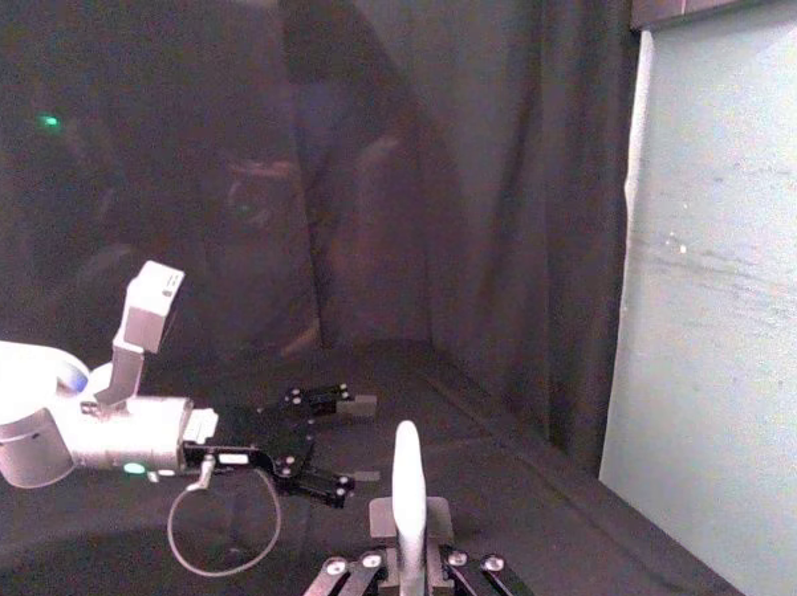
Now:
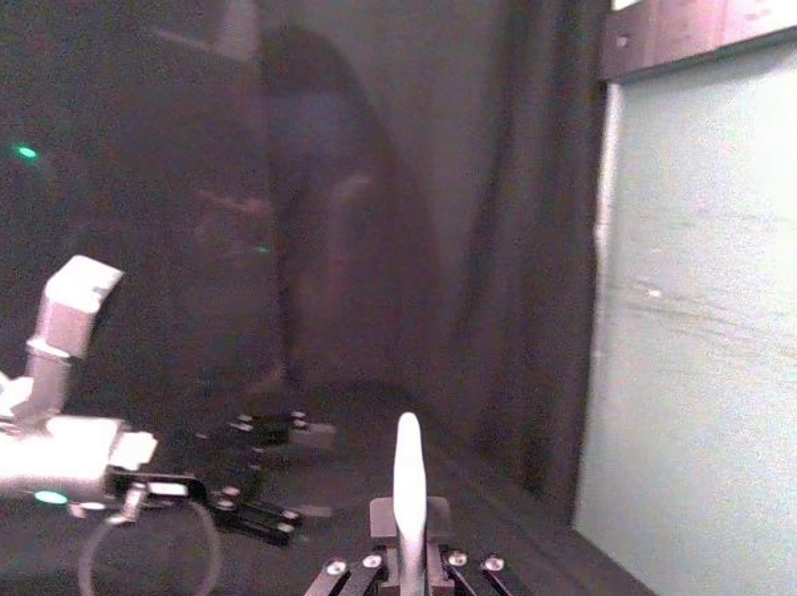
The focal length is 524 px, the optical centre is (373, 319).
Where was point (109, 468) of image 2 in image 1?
[182, 443]
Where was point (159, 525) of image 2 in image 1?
[225, 486]
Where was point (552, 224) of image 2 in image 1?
[580, 180]
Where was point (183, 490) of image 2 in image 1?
[247, 459]
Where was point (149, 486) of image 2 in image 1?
[217, 457]
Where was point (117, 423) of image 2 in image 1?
[183, 401]
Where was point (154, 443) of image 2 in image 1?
[217, 417]
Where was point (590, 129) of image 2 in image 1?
[621, 79]
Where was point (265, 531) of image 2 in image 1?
[322, 494]
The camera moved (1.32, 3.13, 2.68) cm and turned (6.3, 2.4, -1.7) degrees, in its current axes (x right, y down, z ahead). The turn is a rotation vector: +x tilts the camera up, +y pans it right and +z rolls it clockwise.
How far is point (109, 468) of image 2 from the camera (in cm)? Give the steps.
Same point in image 1: (182, 443)
Lens distortion: small
Without the rotation = (182, 443) rotated by (-6.3, -2.4, 1.7) degrees = (145, 502)
Shift in x = 145 - 109 = 36 px
Pixels from centre = 145 - 373 = -228 px
Depth = (focal length * move right - pixels from centre * move ahead) / shift = (524 * 1.32 - (-228) * 2.68) / 36 = (691.68 - (-611.04)) / 36 = 1302.72 / 36 = 36.2 cm
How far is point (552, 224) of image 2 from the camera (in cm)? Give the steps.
Same point in image 1: (580, 180)
Lens distortion: small
Without the rotation = (580, 180) rotated by (-6.3, -2.4, 1.7) degrees = (554, 247)
Shift in y = 247 - 224 = 23 px
Pixels from centre = 247 - 319 = -72 px
Depth = (focal length * move down - pixels from centre * move ahead) / shift = (524 * 3.13 - (-72) * 2.68) / 23 = (1640.12 - (-192.96)) / 23 = 1833.08 / 23 = 79.7 cm
